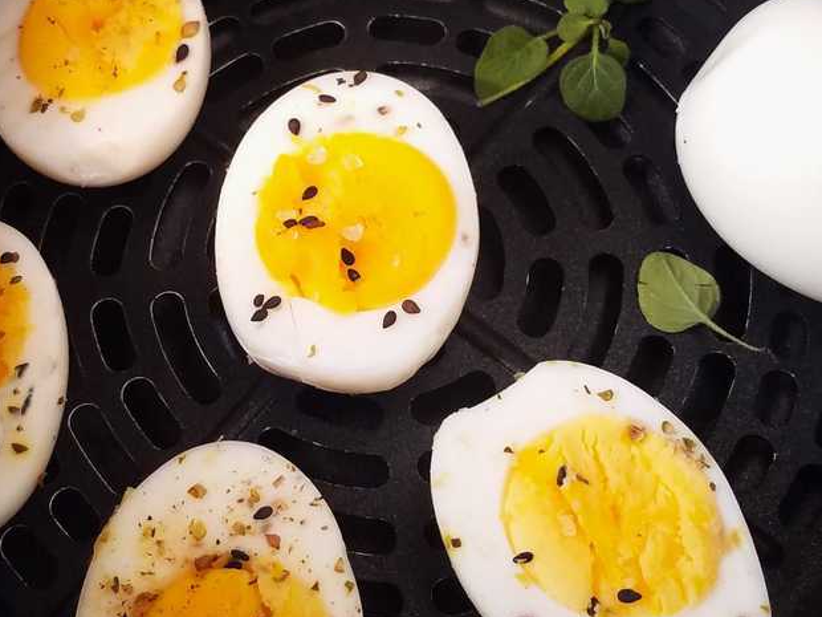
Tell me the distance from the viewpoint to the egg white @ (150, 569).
Approximately 28.4 centimeters.
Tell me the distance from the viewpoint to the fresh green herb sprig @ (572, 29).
Approximately 32.1 centimeters.
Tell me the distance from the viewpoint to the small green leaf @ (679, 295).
Approximately 30.3 centimeters.
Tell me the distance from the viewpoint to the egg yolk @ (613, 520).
Approximately 27.9 centimeters.
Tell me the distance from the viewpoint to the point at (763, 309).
Approximately 30.9 centimeters.
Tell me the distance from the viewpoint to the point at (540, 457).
Approximately 28.5 centimeters.
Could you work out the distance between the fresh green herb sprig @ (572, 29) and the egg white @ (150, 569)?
approx 11.1 centimeters
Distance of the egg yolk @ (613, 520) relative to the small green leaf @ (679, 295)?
4.2 centimeters or so.
